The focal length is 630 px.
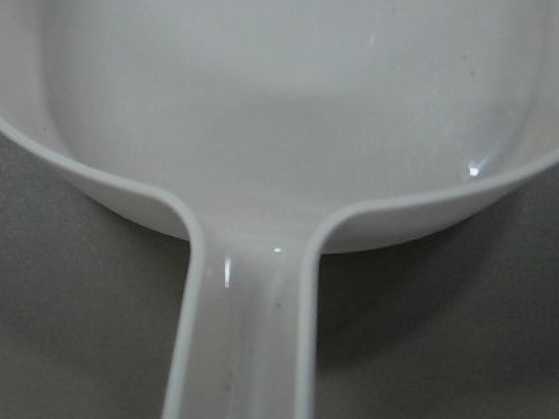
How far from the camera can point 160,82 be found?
0.786ft

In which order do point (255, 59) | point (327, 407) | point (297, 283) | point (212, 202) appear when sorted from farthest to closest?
point (255, 59)
point (212, 202)
point (327, 407)
point (297, 283)

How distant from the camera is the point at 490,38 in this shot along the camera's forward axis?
0.245 meters

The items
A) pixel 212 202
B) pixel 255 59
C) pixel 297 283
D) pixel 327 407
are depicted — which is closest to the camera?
pixel 297 283

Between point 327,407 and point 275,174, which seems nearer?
point 327,407

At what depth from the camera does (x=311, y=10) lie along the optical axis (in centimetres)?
25.1

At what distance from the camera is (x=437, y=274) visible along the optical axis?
0.698 ft

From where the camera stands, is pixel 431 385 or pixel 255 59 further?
pixel 255 59

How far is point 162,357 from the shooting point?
0.665 ft

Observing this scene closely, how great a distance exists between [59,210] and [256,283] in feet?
0.332

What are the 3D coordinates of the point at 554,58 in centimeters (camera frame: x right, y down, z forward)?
(9.8, -5.4, 23.5)

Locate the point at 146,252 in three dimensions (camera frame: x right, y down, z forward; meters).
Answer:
(-0.046, 0.015, 0.215)

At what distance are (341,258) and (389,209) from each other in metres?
0.062

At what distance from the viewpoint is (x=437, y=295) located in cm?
21.0

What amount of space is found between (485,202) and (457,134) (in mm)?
58

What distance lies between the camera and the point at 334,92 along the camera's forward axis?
9.34 inches

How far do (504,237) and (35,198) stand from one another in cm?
16.5

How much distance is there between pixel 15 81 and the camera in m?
0.227

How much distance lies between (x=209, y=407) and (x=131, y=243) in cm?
9.4

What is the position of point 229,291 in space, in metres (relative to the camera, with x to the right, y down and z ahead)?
(-0.012, 0.020, 0.153)

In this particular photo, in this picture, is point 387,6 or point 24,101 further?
point 387,6

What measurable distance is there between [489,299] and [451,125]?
0.208ft

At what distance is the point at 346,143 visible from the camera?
0.229m
